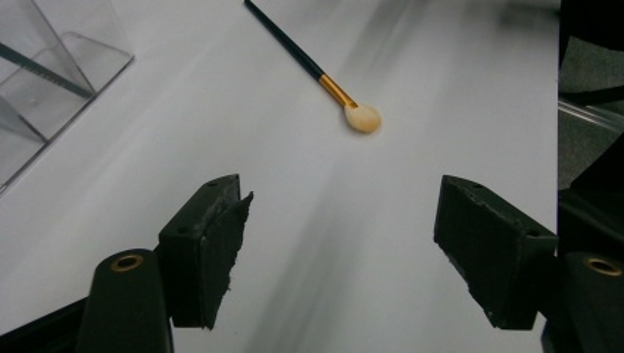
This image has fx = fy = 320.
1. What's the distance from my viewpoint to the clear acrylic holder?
17.1 cm
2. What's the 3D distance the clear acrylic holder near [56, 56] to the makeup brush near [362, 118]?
17.9 cm
